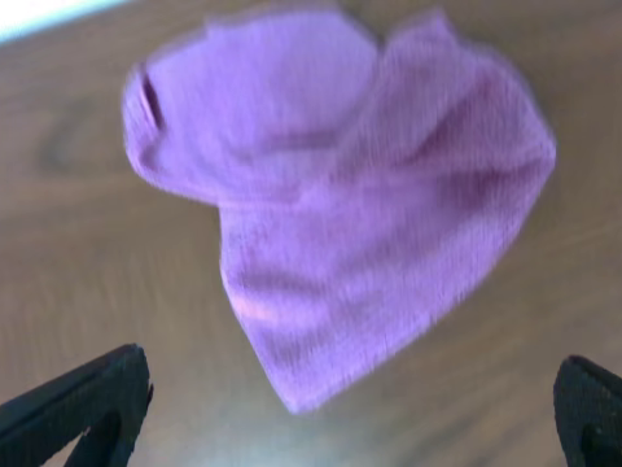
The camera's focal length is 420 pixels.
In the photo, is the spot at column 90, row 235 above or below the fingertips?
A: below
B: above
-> B: above
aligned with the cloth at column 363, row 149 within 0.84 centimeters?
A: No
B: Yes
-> A: No
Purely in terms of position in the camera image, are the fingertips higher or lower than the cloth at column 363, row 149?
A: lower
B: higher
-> A: lower
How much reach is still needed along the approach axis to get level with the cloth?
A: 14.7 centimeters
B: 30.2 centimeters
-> A: 14.7 centimeters
